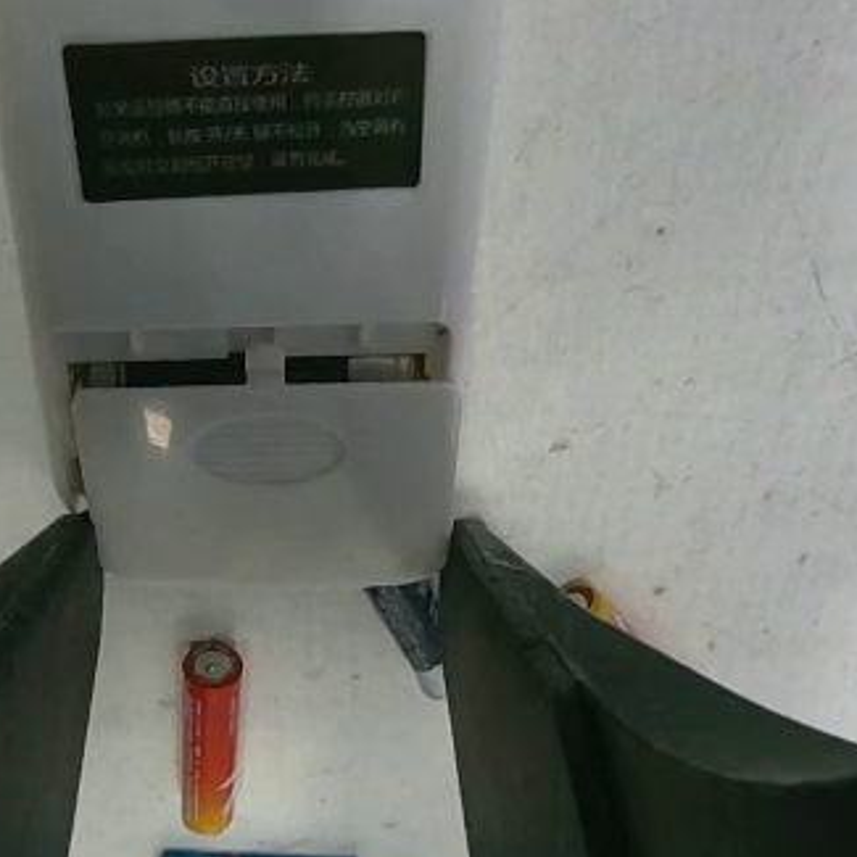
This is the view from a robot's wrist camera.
The approach-axis offset between the TCP and the small dark label is 1.1 cm.
